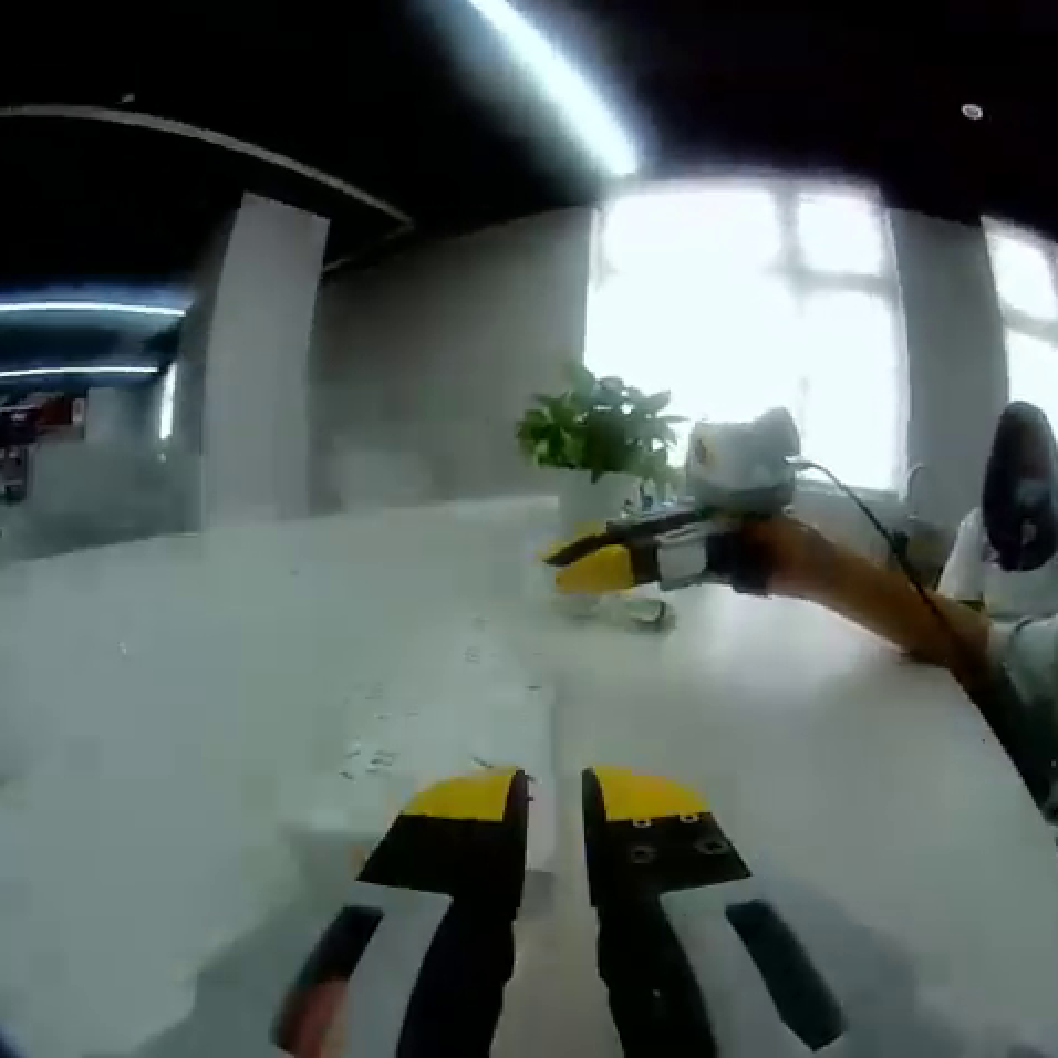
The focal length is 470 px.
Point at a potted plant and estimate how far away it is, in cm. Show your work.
Position in the image: (605, 432)
Endpoints: (542, 466), (667, 403)
Apparent span = √((667 - 542)² + (466 - 403)²) = 140 px
Actual span ≈ 30.1 cm
Distance = focal length · actual span / apparent span = 470 · 30.1 / 140 = 101.0 cm
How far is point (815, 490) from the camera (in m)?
1.970
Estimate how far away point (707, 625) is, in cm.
42.0
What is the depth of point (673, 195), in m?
1.993
